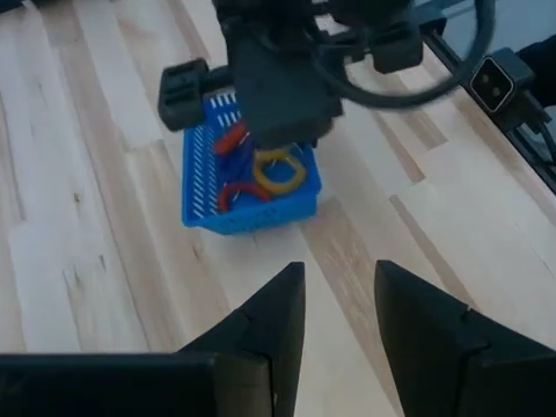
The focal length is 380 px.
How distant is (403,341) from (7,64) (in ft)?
1.94

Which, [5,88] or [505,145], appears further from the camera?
[5,88]

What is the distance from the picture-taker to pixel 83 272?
368 millimetres

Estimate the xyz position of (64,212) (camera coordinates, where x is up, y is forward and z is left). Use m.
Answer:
(-0.004, 0.398, 0.216)

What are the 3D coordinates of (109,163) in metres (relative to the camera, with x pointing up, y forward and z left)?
(0.048, 0.416, 0.179)

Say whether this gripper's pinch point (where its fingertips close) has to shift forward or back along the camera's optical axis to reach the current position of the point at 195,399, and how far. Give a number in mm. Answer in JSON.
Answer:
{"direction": "back", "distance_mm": 72}

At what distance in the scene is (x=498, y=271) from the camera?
317 mm

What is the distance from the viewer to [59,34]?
0.51m

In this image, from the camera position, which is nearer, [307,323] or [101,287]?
[307,323]

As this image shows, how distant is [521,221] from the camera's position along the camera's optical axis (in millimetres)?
332

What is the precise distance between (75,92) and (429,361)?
1.659ft

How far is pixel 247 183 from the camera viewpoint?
1.236ft

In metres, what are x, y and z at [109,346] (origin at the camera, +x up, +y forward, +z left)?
(-0.121, 0.337, 0.146)

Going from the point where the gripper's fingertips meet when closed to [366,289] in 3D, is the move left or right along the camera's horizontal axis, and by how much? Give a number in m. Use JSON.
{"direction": "right", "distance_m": 0.060}

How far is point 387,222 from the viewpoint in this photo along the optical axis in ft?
1.15

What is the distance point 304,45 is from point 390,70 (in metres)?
0.07

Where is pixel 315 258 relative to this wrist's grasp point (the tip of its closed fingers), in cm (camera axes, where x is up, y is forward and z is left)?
(-2.6, 23.6, -1.6)

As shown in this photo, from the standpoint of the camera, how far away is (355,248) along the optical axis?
34.4 cm

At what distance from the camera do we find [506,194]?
34.5 centimetres

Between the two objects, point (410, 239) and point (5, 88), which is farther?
point (5, 88)

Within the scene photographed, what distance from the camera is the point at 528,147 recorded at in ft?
1.18

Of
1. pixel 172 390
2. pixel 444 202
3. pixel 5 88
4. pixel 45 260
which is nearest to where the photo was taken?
pixel 172 390

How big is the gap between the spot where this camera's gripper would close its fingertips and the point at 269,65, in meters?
0.14

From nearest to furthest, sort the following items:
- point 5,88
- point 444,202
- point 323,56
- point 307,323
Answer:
point 323,56
point 307,323
point 444,202
point 5,88

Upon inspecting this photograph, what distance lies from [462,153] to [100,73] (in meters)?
0.43

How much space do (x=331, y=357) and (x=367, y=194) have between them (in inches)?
6.11

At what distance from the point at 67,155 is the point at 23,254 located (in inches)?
4.42
